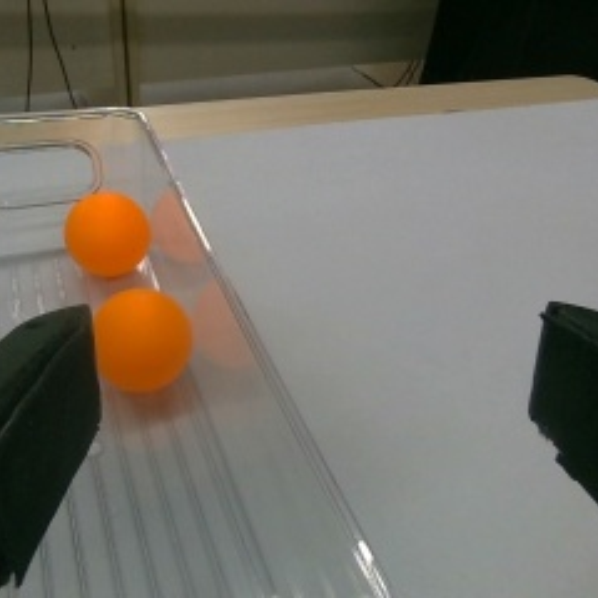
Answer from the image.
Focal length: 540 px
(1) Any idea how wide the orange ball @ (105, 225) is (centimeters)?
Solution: Around 3.8 cm, I'd say.
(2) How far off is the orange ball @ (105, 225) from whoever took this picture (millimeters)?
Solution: Approximately 248 mm.
